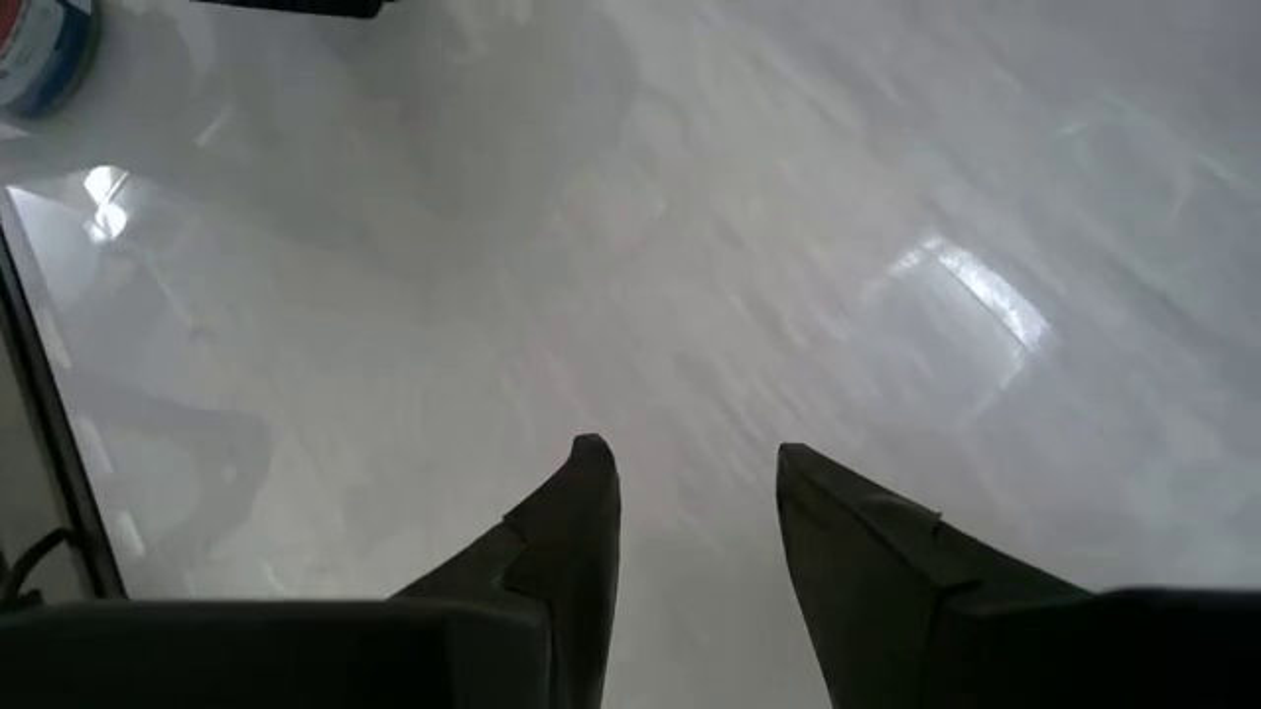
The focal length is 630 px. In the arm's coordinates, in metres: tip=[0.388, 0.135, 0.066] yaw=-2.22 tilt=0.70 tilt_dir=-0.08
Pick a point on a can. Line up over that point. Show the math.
Can: at (60, 50)
Where the gripper would land: (781, 473)
Offset right in the picture ~ -0.343 m
Offset up in the picture ~ 0.210 m
Picture right, in the arm's axes = (cos(yaw), sin(yaw)) = (cos(-2.22), sin(-2.22)) = (-0.605, -0.797)
Picture up, in the arm's axes = (-sin(yaw), cos(yaw)) = (0.797, -0.605)
Move = offset right * picture right + offset up * picture up = -0.343 * (-0.605, -0.797) + 0.210 * (0.797, -0.605) = (0.375, 0.146) m
New position = tip + move = (0.388, 0.135) + (0.375, 0.146) = (0.763, 0.281) m
Distance to move = sqrt(0.375**2 + 0.146**2) = 0.402 m
Lined up to begin with (within 0.02 m)? 0.402 >= 0.02, so no
